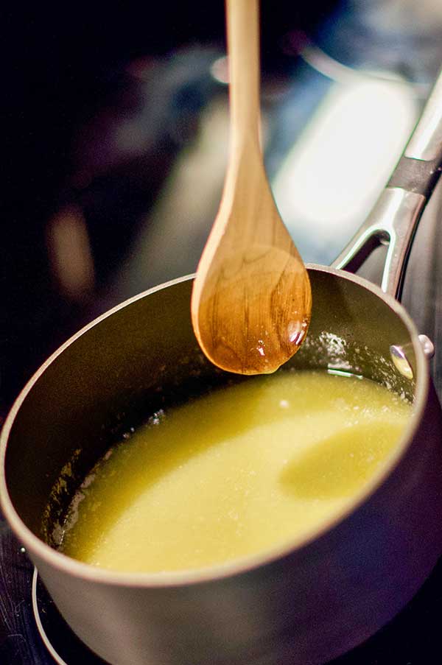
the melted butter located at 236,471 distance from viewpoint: 39 centimetres
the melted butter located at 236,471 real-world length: 14 centimetres
